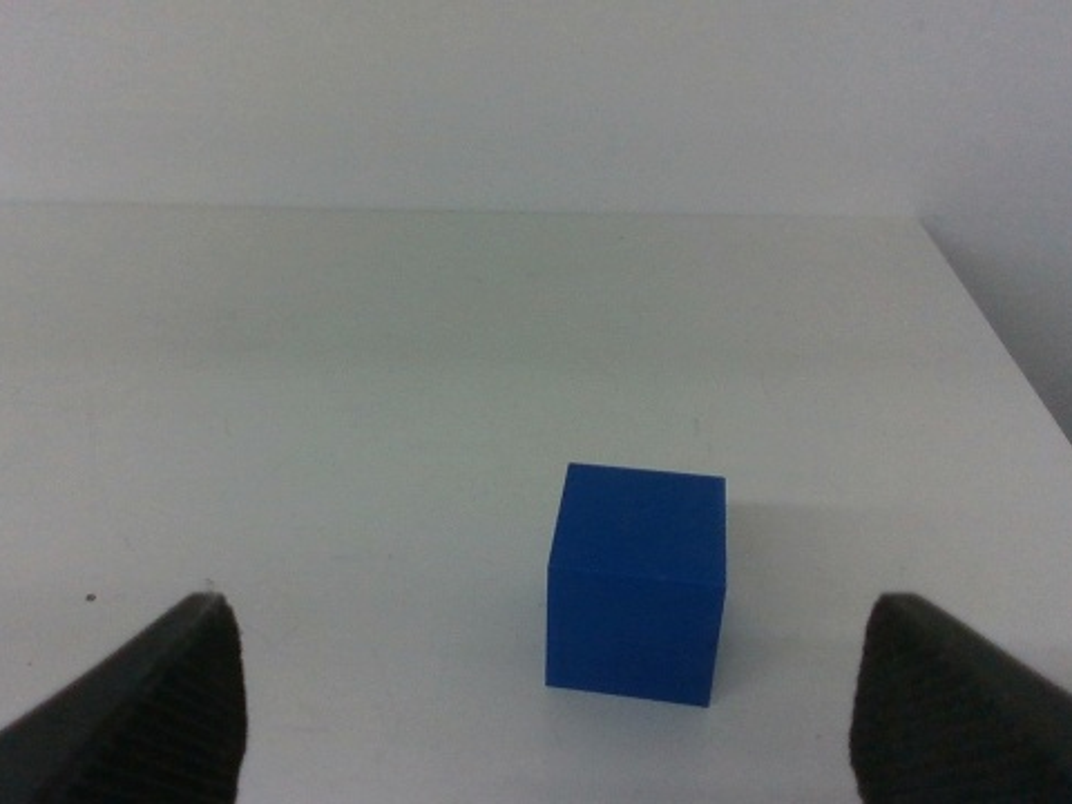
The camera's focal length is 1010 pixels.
longest side of the blue cube at pixel (635, 584) (inches): 2.6
viewer distance to the blue cube at pixel (635, 584) (inches): 10.9
required jaw opening for the blue cube at pixel (635, 584) (inches): 1.9
